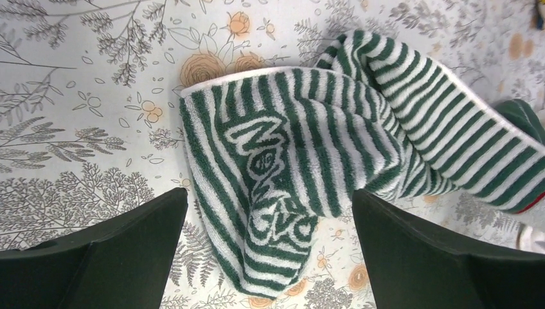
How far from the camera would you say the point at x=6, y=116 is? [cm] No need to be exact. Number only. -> 18
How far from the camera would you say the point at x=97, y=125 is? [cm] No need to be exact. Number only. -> 21
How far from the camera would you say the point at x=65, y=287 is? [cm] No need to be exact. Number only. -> 6
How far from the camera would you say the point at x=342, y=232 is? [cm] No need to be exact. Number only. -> 35
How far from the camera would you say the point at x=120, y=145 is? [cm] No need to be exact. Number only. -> 22
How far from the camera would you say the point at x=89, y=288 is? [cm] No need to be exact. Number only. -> 7
